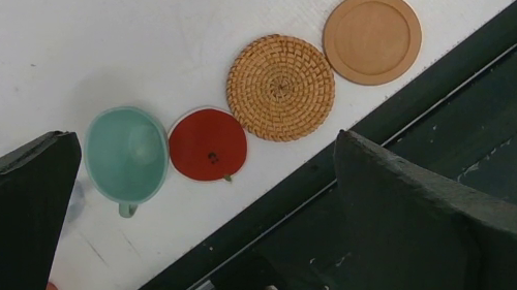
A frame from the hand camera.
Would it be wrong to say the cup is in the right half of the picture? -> Yes
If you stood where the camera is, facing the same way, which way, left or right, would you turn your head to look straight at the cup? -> Left
